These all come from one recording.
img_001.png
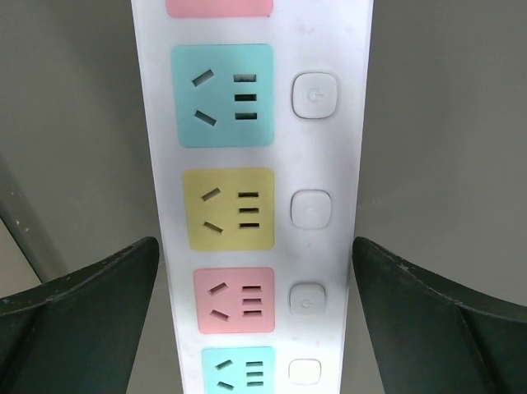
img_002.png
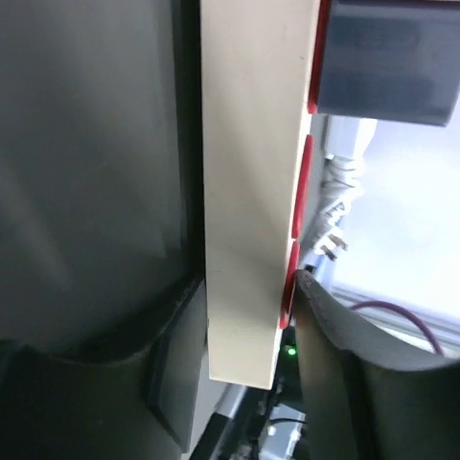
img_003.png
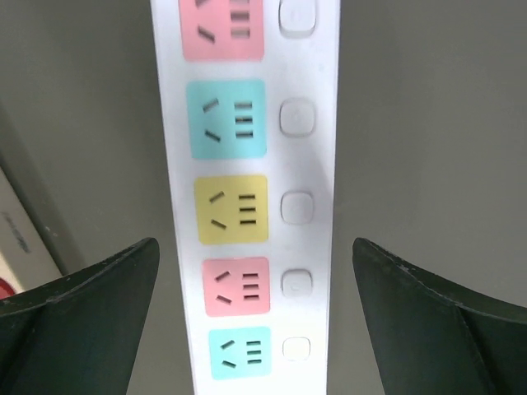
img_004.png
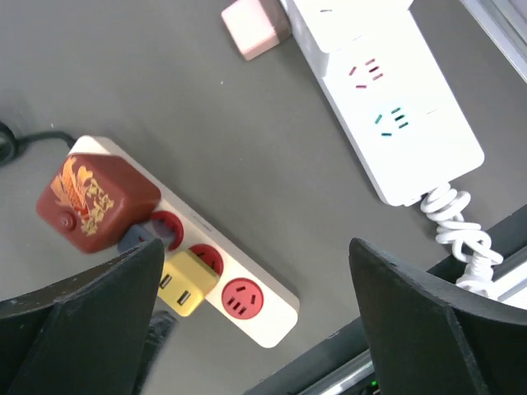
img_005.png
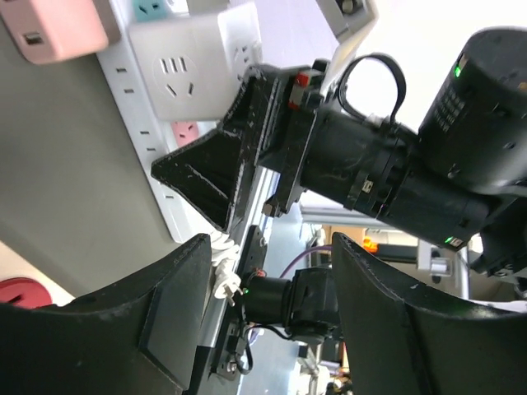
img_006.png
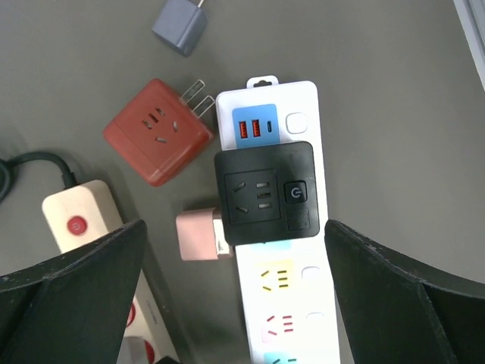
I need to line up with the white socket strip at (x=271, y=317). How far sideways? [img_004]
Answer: 1.0 cm right.
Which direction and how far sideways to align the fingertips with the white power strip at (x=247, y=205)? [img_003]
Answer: 0.2 cm left.
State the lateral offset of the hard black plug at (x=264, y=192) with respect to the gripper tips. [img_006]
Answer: 1.7 cm right.
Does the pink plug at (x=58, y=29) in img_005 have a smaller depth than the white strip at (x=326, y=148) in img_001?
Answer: No.
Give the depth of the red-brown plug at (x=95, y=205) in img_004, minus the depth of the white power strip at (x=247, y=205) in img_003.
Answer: 10.2 cm.
